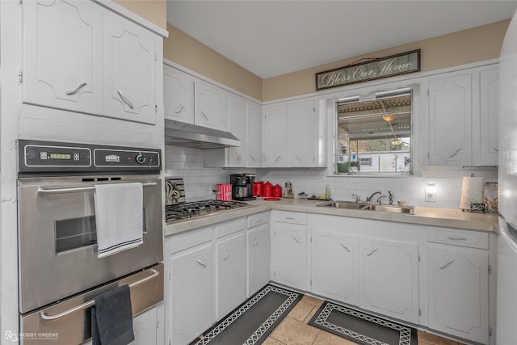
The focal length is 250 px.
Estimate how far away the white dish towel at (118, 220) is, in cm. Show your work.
Edge pixels: (118, 183), (118, 252)
Actual size ≈ 36.7 cm
Size in the image = 252 - 183 = 69 px
Distance from the camera = focal length × actual size / size in the image = 250 × 36.7 / 69 = 133.0 cm
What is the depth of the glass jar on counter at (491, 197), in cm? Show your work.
Edge pixels: (490, 181), (490, 212)
Actual size ≈ 27.1 cm
Size in the image = 212 - 181 = 31 px
Distance from the camera = focal length × actual size / size in the image = 250 × 27.1 / 31 = 218.5 cm
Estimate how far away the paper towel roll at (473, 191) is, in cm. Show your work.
Edge pixels: (469, 176), (469, 209)
Actual size ≈ 30.7 cm
Size in the image = 209 - 176 = 33 px
Distance from the camera = focal length × actual size / size in the image = 250 × 30.7 / 33 = 232.6 cm
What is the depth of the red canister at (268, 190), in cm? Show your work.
Edge pixels: (267, 181), (267, 197)
Actual size ≈ 22.1 cm
Size in the image = 197 - 181 = 16 px
Distance from the camera = focal length × actual size / size in the image = 250 × 22.1 / 16 = 345.3 cm
